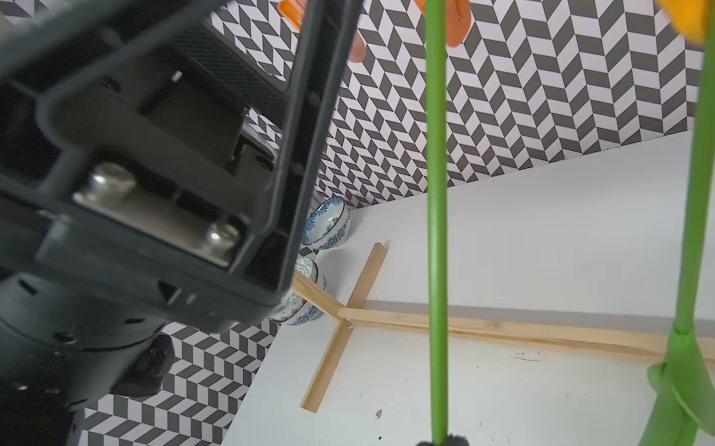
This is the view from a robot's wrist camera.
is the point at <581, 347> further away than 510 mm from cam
No
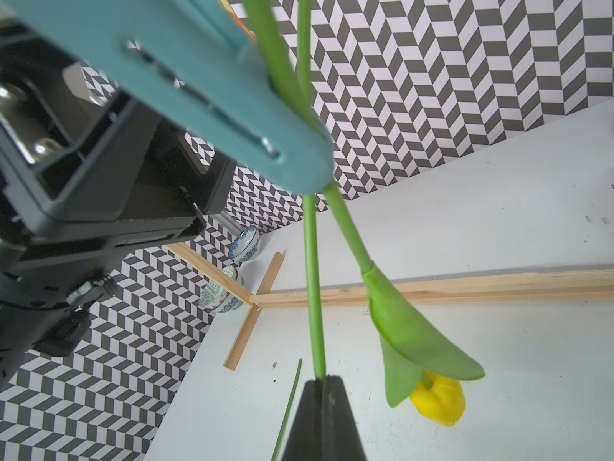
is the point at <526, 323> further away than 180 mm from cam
Yes
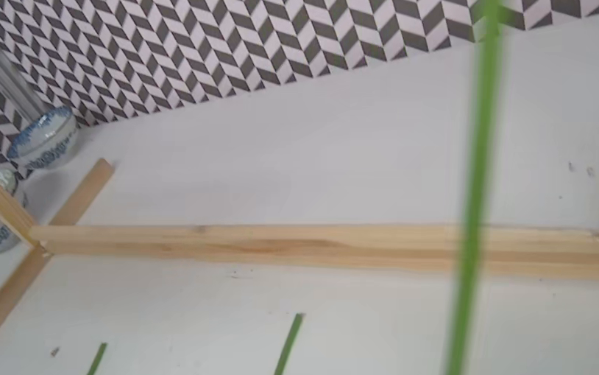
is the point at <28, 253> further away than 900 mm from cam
No
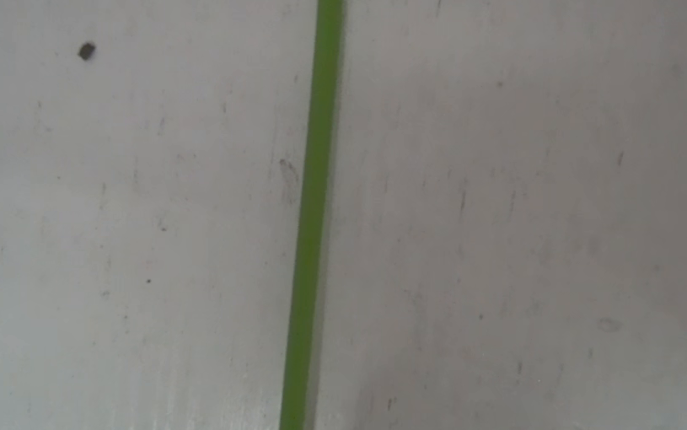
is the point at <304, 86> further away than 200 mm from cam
No
